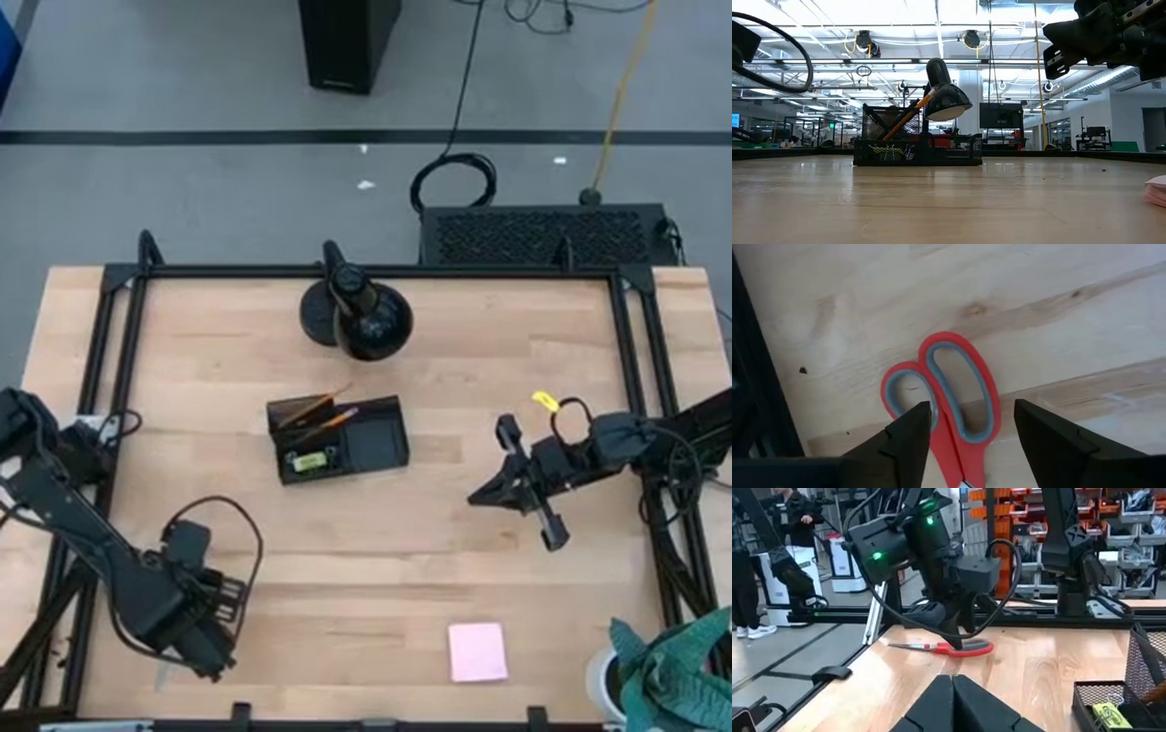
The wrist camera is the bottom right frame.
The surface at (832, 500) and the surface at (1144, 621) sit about 363 cm from each other.
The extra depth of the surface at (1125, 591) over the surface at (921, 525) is 157 cm.
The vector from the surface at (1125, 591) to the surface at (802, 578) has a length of 183 cm.
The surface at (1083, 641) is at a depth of 57 cm.
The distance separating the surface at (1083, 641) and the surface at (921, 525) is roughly 33 cm.
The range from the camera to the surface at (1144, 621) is 60 cm.
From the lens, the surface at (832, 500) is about 362 cm away.
